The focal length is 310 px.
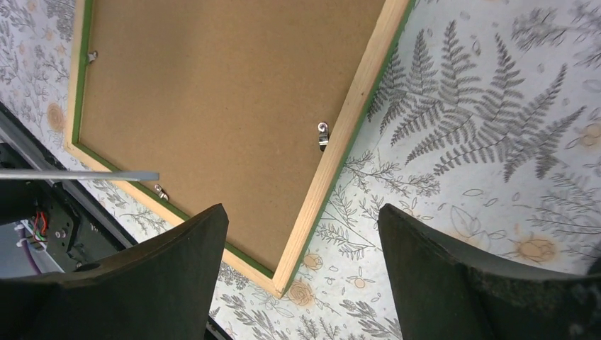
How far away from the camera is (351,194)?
25.8cm

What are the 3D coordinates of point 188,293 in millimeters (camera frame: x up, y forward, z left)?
(-40, 101, 38)

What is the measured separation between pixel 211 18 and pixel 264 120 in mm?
102

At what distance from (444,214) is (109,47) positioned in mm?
372

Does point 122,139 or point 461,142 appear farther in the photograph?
point 122,139

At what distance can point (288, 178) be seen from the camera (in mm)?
266

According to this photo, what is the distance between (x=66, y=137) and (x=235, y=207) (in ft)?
0.834

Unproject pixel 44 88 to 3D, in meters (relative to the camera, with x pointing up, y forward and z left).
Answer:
(0.116, 0.413, 0.354)

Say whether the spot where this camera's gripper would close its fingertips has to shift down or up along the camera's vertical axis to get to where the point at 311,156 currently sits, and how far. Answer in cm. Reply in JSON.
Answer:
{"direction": "up", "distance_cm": 3.3}

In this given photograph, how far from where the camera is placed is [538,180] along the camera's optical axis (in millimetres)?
201

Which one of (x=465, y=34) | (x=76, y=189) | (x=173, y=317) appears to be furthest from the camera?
(x=76, y=189)

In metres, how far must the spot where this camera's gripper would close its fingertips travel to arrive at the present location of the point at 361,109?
0.106

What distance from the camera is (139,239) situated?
387mm

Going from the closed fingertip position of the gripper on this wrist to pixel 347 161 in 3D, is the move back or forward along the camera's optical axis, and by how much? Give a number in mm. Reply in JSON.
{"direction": "forward", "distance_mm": 104}

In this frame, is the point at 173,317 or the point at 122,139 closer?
the point at 173,317

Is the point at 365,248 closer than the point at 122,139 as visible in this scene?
Yes

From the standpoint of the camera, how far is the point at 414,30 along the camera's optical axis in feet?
0.707

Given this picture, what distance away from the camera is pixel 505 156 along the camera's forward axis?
8.14 inches

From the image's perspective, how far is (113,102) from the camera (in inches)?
13.50

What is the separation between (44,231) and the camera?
464mm

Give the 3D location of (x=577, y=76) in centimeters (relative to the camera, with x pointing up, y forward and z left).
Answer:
(5.9, 18.4, -16.6)

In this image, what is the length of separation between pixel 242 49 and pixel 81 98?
237 millimetres

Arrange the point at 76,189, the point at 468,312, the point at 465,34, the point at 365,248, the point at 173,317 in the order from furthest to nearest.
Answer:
1. the point at 76,189
2. the point at 365,248
3. the point at 465,34
4. the point at 173,317
5. the point at 468,312

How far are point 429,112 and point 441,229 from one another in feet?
0.291

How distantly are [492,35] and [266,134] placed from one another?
0.588 feet

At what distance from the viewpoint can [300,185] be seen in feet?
0.863

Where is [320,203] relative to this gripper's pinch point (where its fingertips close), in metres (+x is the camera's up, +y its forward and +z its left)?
(-0.006, 0.100, -0.015)
